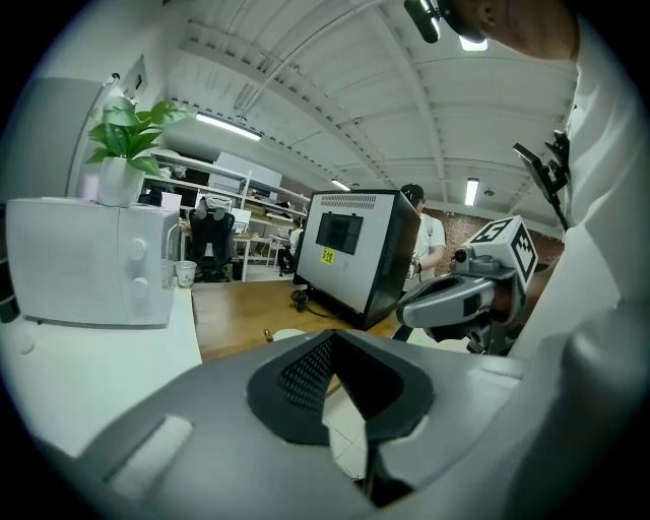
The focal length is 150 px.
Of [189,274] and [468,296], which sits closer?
[468,296]

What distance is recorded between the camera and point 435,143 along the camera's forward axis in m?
1.653

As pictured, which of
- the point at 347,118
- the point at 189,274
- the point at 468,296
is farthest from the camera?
the point at 347,118

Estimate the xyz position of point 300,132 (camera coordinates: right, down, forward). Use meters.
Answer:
(-0.544, -2.467, 2.471)

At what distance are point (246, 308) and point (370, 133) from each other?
2995mm

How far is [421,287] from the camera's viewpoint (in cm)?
17.3

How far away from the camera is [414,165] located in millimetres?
2587

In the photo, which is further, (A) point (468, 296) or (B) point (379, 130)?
(B) point (379, 130)

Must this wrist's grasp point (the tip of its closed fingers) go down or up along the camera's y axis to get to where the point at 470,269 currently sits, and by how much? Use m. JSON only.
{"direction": "up", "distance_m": 0.040}

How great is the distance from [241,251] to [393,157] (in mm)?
3652

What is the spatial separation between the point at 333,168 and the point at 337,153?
73.3 cm

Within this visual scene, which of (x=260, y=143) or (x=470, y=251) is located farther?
(x=260, y=143)

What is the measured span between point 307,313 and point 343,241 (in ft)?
0.996

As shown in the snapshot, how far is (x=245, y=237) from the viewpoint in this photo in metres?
2.013

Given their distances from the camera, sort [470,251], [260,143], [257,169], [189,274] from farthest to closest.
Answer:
[257,169] → [260,143] → [189,274] → [470,251]

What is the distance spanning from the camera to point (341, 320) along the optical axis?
1.857ft

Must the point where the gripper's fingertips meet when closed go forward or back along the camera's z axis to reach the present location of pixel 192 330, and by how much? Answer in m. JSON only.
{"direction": "forward", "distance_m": 0.161}

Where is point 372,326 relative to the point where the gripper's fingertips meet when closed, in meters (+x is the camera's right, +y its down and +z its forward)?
(0.166, 0.214, 0.452)

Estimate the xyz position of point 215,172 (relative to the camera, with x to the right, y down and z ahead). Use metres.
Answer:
(-2.217, -1.716, 2.396)

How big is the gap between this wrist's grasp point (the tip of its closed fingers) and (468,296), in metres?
0.128

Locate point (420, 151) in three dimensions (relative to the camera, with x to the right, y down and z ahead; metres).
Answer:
(1.637, -1.889, 2.135)

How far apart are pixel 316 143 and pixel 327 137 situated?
0.391 meters

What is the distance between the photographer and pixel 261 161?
3.348m

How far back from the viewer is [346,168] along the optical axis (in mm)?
3589

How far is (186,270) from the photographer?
39.3 centimetres

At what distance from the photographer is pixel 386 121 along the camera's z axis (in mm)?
1727

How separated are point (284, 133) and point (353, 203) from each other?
3256 mm
